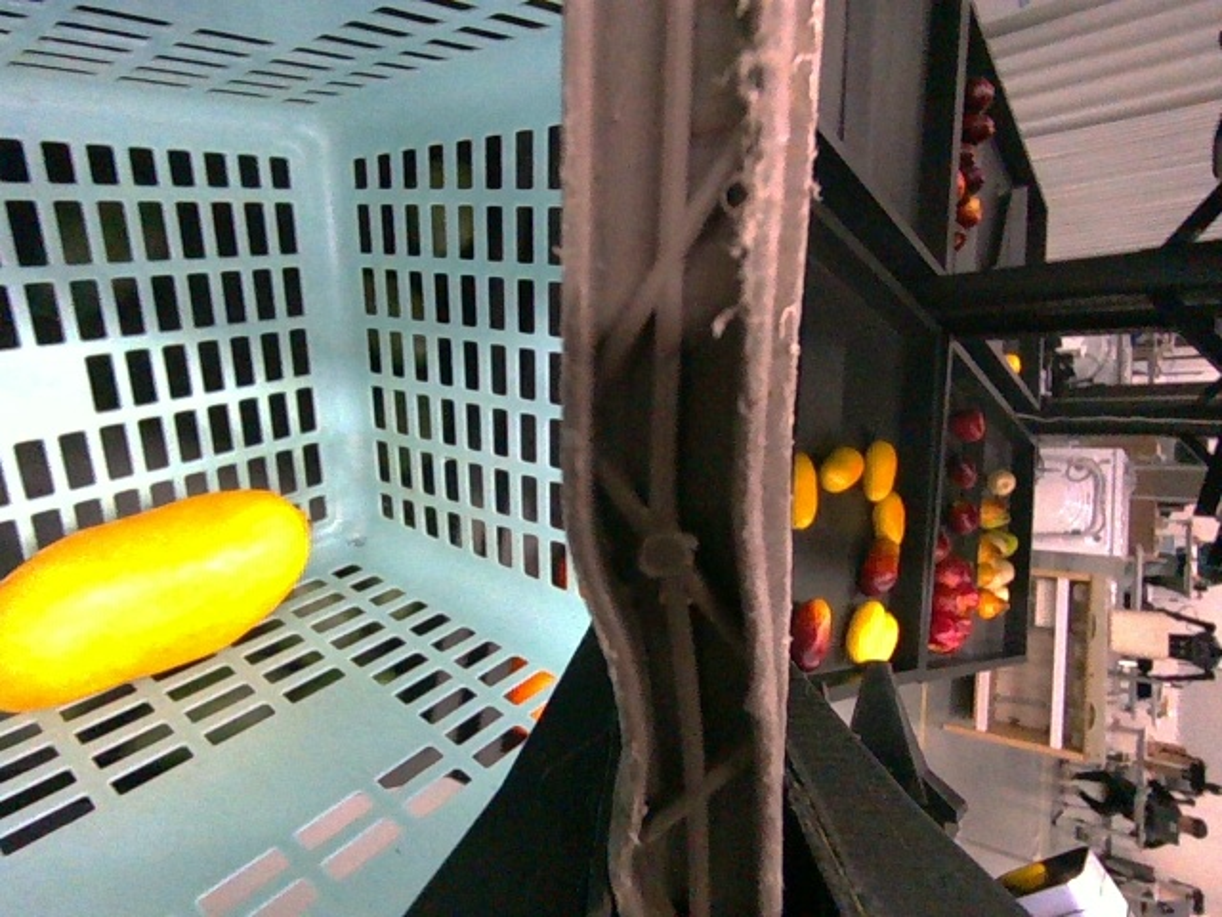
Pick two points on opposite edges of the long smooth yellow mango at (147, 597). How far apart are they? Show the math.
Physical size ~ 5.6 cm
Endpoints: (121, 520), (171, 667)
Apparent size = sqrt((171 - 121)**2 + (667 - 520)**2) = 155 px
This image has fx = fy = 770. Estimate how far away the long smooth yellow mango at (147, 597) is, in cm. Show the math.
Distance = focal length * physical size / apparent size = 770 * 5.6 / 155 = 27.8 cm
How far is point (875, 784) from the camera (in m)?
0.070
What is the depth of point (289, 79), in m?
0.264
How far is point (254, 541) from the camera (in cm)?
28.7
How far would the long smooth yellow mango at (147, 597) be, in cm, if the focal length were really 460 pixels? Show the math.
Distance = focal length * physical size / apparent size = 460 * 5.6 / 155 = 16.6 cm
